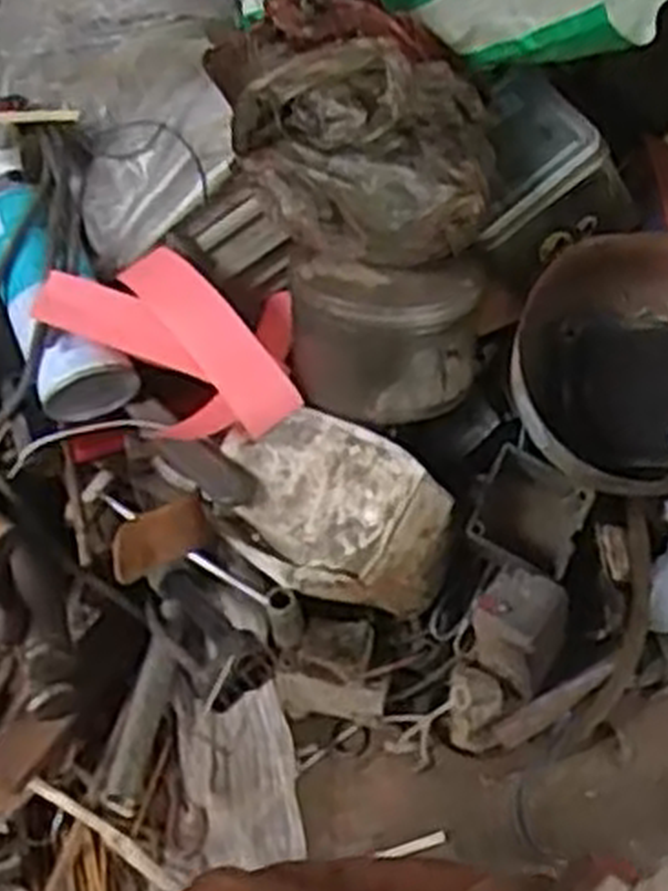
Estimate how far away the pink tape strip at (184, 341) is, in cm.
73.8
